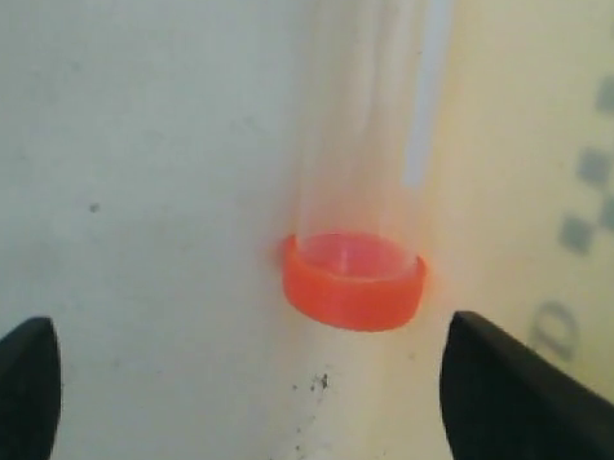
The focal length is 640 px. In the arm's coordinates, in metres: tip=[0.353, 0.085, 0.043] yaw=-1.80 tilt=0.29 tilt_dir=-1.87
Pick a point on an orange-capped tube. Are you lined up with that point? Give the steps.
Orange-capped tube: at (381, 27)
Spot straight below the gripper: (198, 250)
Error right in the image ≈ 0.045 m
Error up in the image ≈ 0.055 m
Image right, in the arm's axes = (cos(yaw), sin(yaw)) = (cos(-1.80), sin(-1.80)) = (-0.227, -0.974)
Image up, in the arm's axes = (-sin(yaw), cos(yaw)) = (0.974, -0.227)
Move = error right × image right + error up × image up = 0.045 × (-0.227, -0.974) + 0.055 × (0.974, -0.227) = (0.043, -0.056) m
Goal = tip + move = (0.353, 0.085) + (0.043, -0.056) = (0.396, 0.029) m
Length of the move = √(0.043² + (-0.056)²) = 0.071 m
Lined up (within 0.02 m)? 0.071 ≥ 0.02, so no
